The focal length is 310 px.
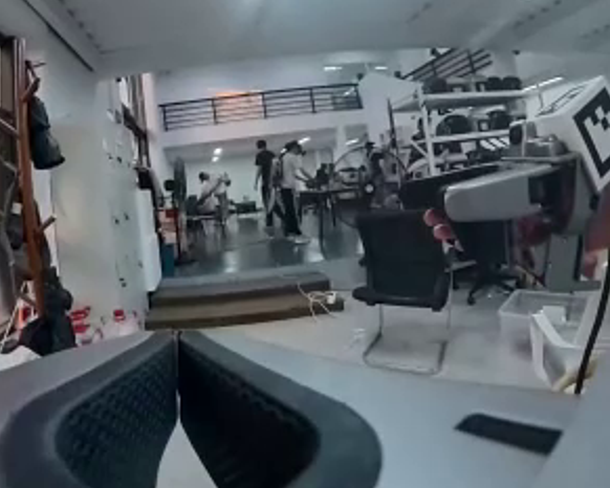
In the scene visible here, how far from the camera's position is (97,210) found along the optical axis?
1.746 m

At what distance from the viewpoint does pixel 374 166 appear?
420.6 cm

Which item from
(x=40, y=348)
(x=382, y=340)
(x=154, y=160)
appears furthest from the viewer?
(x=154, y=160)

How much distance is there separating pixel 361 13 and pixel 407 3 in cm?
51.1

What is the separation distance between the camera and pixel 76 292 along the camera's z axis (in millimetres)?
1782

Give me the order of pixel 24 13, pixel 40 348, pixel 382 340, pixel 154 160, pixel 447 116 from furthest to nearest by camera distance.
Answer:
pixel 154 160 > pixel 447 116 > pixel 382 340 > pixel 24 13 > pixel 40 348

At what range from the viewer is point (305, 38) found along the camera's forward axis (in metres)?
3.104

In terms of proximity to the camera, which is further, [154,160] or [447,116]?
[154,160]

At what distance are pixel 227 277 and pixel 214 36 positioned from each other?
267.1cm

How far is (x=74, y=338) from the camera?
0.719m

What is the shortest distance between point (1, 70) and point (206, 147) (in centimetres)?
296.7

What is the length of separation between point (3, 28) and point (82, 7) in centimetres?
72.1

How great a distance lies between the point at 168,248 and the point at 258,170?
1649mm

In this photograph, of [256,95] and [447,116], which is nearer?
[447,116]

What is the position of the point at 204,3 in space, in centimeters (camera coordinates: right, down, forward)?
(-72.6, -209.7, 217.7)

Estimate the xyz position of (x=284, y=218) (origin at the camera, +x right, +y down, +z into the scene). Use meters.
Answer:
(-0.281, -0.345, 4.533)

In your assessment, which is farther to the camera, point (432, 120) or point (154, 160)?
point (154, 160)

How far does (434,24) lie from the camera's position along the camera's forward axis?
347.4 centimetres

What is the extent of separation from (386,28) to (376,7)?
1.456 feet

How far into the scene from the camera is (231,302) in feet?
9.928

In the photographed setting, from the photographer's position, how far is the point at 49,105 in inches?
61.99

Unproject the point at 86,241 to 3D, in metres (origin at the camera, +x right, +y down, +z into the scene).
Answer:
(-1.397, 0.039, 1.756)

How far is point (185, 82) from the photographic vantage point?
3859 millimetres
